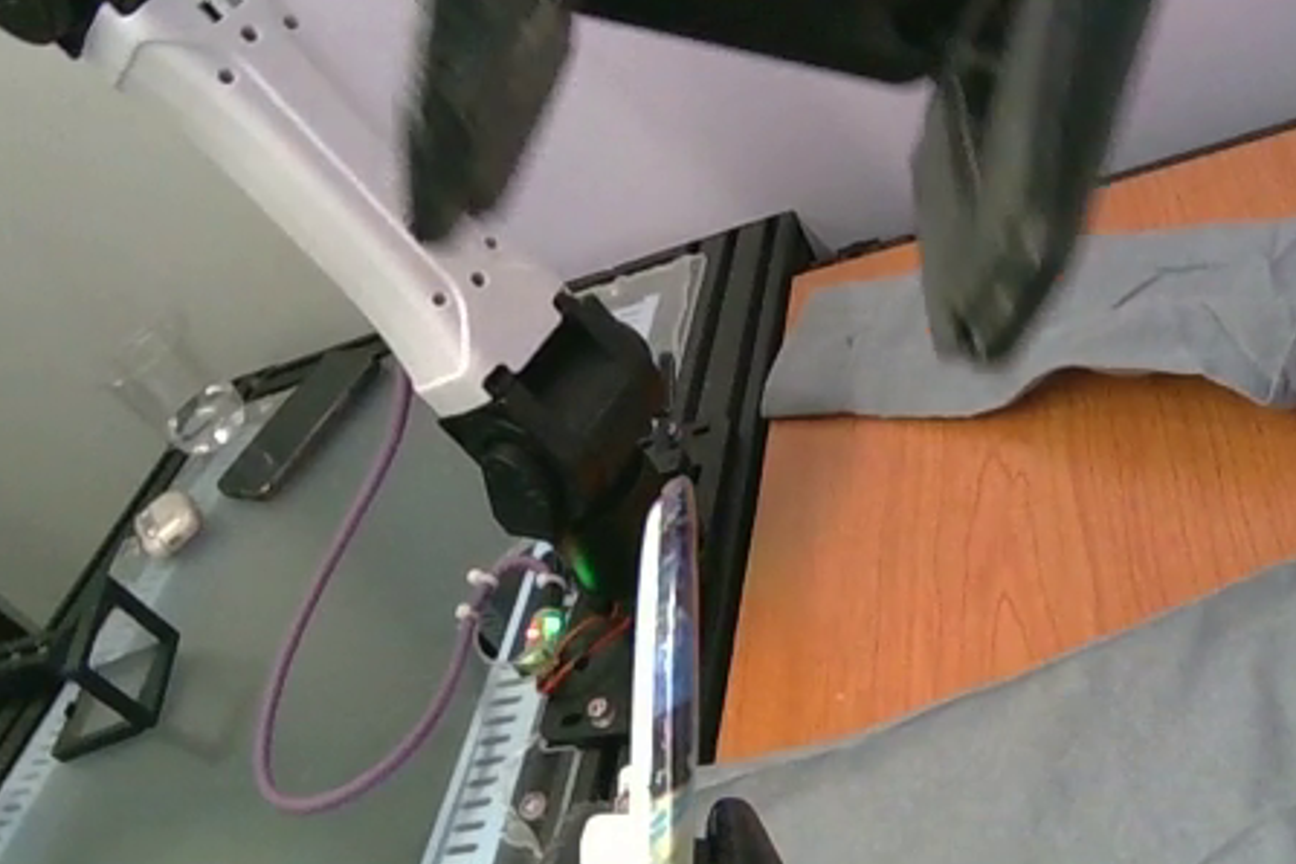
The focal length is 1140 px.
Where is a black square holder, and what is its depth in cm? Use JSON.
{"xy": [108, 595], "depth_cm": 73.3}
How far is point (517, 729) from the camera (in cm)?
54.0
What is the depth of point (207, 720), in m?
0.67
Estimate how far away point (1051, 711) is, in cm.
40.7
